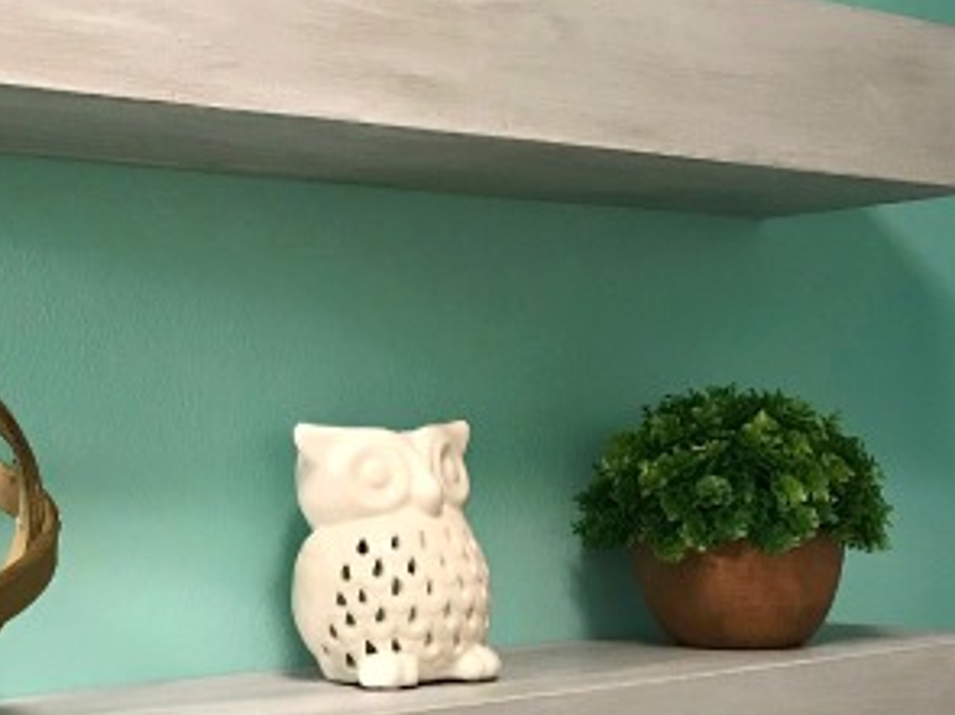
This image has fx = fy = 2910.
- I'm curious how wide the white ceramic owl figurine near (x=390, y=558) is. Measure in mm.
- 74 millimetres
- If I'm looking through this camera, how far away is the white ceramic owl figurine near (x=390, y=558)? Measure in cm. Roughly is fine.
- 119 centimetres
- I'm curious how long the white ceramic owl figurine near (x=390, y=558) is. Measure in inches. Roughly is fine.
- 4 inches
